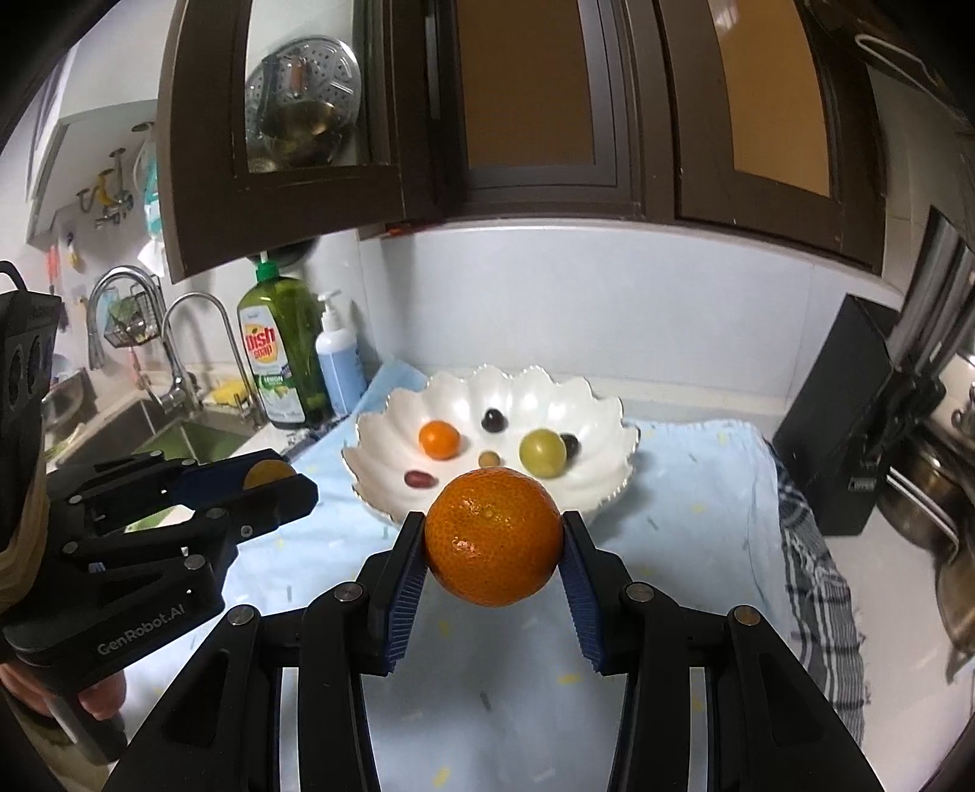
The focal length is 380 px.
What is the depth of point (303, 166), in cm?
34.8
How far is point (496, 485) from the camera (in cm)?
10.9
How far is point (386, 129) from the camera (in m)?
0.328
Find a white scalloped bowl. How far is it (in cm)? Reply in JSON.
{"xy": [529, 399], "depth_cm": 45.9}
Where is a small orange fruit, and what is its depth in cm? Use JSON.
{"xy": [492, 532], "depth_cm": 9.8}
